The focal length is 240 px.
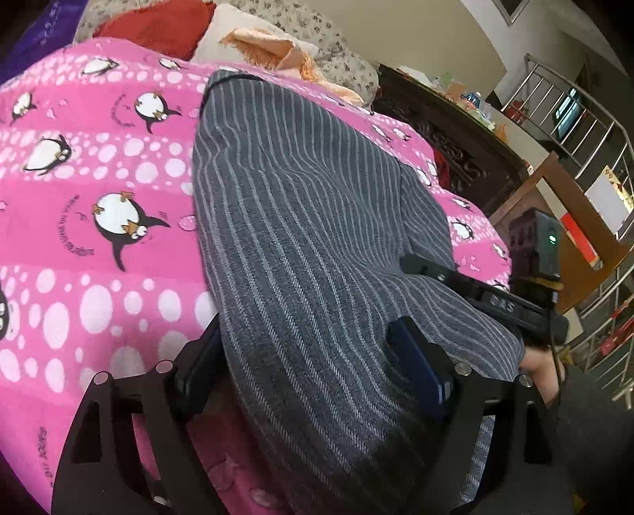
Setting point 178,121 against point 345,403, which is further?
point 178,121

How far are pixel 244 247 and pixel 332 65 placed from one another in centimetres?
100.3

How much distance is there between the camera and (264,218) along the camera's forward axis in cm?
11.6

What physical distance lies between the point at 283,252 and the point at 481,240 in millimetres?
420

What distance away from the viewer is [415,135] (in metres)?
0.588

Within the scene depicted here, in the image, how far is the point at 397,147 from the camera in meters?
0.417

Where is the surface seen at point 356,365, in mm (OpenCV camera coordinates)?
(17, 42, 89)

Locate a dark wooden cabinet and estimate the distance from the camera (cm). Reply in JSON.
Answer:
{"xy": [448, 131], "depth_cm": 78.0}

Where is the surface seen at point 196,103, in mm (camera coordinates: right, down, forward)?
(-118, -157, 188)

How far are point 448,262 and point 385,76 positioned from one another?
1.304 m

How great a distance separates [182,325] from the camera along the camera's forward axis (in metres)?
0.099

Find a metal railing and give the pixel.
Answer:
(587, 131)

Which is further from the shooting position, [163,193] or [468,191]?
[468,191]

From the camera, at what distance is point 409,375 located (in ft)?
0.272

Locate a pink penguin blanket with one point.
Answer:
(99, 190)

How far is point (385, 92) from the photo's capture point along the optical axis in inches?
40.92

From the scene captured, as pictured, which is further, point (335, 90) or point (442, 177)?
point (442, 177)

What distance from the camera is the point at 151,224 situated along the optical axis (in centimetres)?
12.0

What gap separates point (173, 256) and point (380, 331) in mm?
111

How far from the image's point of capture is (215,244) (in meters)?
0.113

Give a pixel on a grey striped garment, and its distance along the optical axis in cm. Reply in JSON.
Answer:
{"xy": [301, 222], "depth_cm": 12.1}
